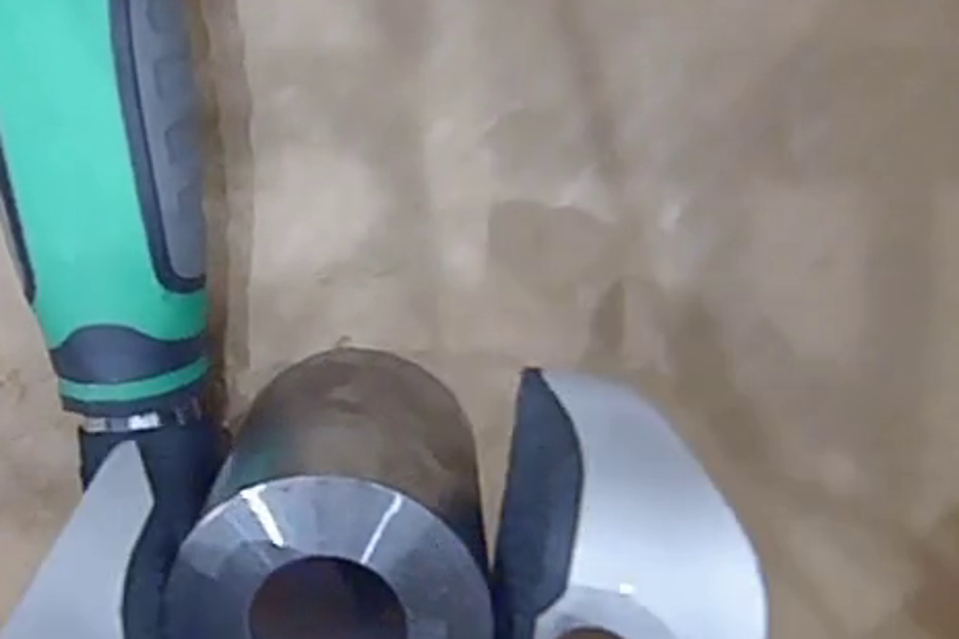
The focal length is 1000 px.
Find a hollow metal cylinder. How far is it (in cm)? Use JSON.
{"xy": [327, 592], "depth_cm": 11.3}
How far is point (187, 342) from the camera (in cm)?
14.5
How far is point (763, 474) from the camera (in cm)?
16.3
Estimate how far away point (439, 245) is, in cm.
15.4
